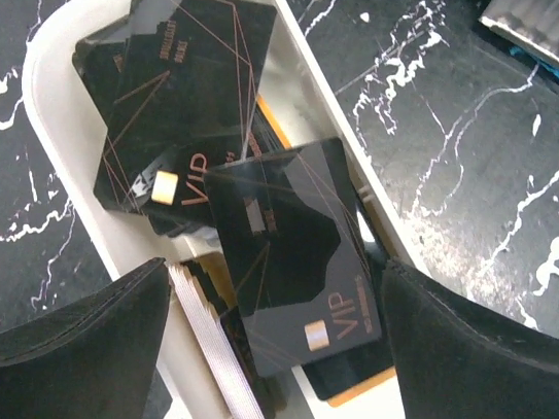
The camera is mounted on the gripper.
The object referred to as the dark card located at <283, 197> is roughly 83 millimetres long.
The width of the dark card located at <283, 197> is 51 millimetres.
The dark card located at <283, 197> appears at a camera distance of 165 millimetres.
